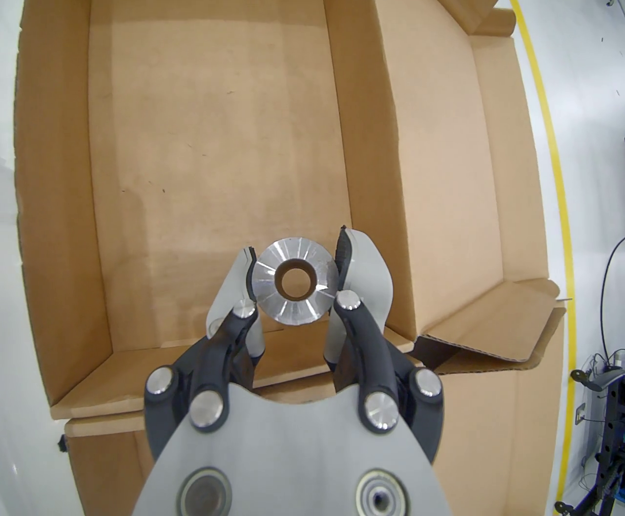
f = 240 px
Operator: Which has more distance from the camera: the spot at pixel <84, 453> or the spot at pixel <503, 34>?
Robot: The spot at pixel <503, 34>.
Operator: Report the point-to-point distance between the spot at pixel <198, 183> and the spot at pixel <163, 260>.
Robot: 6.6 centimetres.
Operator: The spot at pixel <84, 453> to the spot at pixel <461, 362>, how far?
Robot: 23.2 centimetres.
Operator: 25 centimetres — is the spot at pixel <198, 183> closer than that to the camera?
Robot: Yes.
Operator: Distance of the spot at pixel <279, 32> from the lens?
Robot: 19.7 centimetres.
Operator: Which is the more distant of the spot at pixel <461, 362> and the spot at pixel <163, 260>?
Robot: The spot at pixel <163, 260>.
Operator: How far off is the spot at pixel <359, 26> from whoever took this picture?
Robot: 16.4 centimetres.
